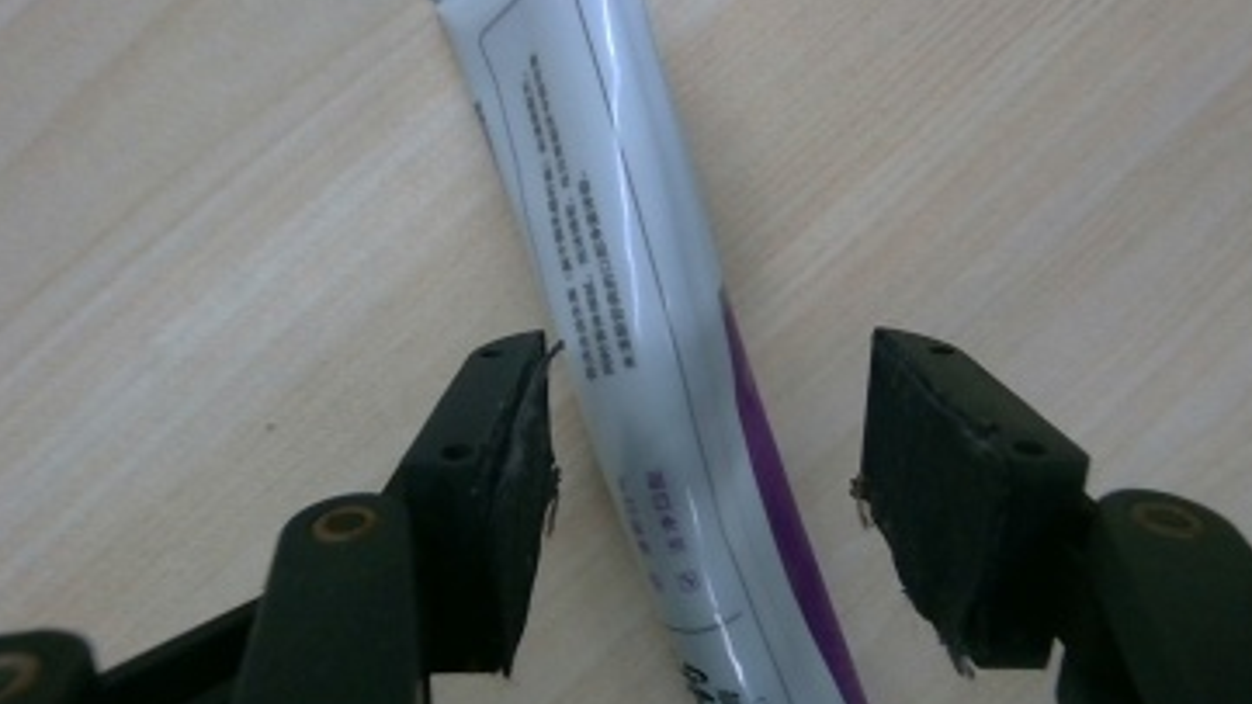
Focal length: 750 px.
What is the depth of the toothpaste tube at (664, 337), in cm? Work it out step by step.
Actual size: about 2.7 cm
Opposite edges: (571, 367), (730, 317)
Apparent size = sqrt((730 - 571)^2 + (367 - 317)^2) = 167 px
Depth = focal length * actual size / apparent size = 750 * 2.7 / 167 = 12.1 cm
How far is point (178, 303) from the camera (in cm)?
13.5
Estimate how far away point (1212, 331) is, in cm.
15.4
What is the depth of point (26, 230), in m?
0.13
